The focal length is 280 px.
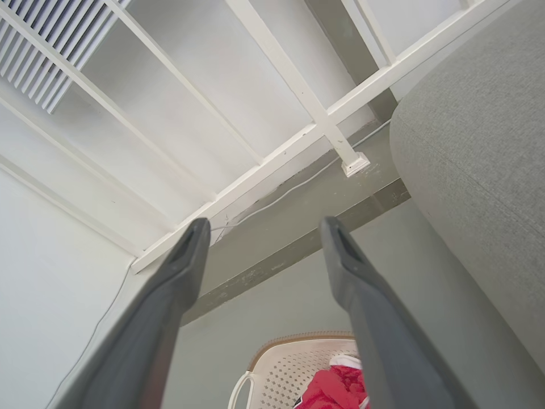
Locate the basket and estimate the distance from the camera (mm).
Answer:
(284, 364), 511 mm

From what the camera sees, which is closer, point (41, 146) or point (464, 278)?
point (464, 278)

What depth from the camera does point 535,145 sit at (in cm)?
22.7

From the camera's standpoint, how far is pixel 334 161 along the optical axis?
36.48 inches

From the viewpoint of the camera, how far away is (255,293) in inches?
33.93

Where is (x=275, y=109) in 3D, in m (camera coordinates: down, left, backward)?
(-0.319, -0.009, -0.933)

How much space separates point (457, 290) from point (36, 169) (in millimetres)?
1156

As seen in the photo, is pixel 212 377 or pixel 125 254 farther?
pixel 125 254

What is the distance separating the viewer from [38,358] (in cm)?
85.1

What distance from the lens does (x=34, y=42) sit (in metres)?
0.594

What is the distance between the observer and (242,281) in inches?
34.36

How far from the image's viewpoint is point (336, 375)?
0.456 metres

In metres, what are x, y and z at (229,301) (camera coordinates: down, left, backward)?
(0.324, 0.144, -0.916)

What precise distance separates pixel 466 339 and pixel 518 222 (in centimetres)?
32.8

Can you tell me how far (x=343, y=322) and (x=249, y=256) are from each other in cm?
36.7

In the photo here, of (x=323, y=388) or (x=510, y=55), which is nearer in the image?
(x=510, y=55)

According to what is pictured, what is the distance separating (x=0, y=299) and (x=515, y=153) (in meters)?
1.231

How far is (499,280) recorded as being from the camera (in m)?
0.261
